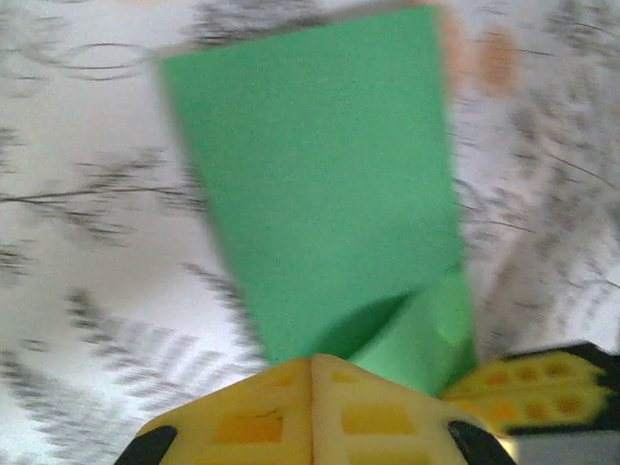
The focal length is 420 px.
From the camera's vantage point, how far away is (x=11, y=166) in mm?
92

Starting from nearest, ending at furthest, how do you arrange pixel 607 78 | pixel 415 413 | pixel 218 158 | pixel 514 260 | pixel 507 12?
1. pixel 415 413
2. pixel 218 158
3. pixel 507 12
4. pixel 514 260
5. pixel 607 78

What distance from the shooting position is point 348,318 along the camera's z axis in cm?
15.2

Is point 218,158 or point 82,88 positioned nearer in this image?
point 82,88

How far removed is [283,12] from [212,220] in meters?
0.065

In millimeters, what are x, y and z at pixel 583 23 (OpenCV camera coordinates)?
(139, -106, 212)

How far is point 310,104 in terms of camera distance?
0.131m

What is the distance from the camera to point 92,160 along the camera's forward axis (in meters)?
0.101

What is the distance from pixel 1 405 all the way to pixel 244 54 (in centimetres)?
10.7

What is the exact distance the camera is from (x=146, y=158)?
10.8 centimetres

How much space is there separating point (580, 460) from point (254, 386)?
0.129 metres

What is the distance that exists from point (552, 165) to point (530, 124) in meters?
0.030

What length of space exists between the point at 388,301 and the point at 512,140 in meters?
0.098

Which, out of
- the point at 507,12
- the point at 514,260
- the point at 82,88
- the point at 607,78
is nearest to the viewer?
the point at 82,88

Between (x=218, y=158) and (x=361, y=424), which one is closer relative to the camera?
(x=361, y=424)

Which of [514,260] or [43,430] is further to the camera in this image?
[514,260]

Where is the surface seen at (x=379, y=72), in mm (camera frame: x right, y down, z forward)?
(24, -55, 144)

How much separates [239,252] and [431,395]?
0.113 m

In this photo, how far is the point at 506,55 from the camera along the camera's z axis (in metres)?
0.181

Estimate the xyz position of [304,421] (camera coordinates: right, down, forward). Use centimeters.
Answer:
(-0.1, 2.9, 6.6)

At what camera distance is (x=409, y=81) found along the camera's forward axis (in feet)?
0.499

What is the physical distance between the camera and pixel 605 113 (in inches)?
9.31

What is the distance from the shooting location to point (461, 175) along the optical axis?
17.6cm
